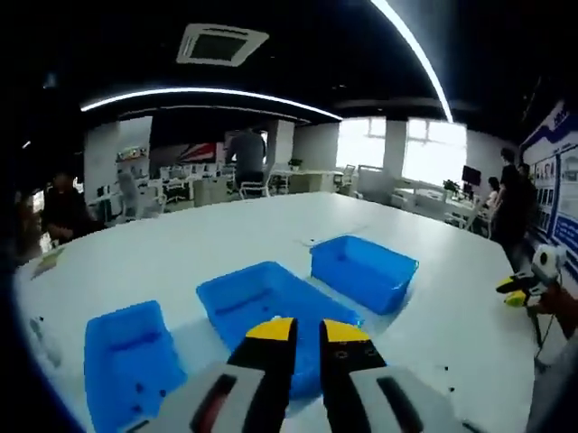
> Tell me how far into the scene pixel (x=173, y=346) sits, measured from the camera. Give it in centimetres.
~16.4 centimetres
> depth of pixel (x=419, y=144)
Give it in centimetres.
~359.1 centimetres
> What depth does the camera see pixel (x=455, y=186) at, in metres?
~2.271 metres
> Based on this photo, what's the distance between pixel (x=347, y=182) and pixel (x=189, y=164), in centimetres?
~402.6 centimetres
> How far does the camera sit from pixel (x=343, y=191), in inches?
~168.4 inches
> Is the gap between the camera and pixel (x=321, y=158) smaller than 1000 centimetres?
Yep
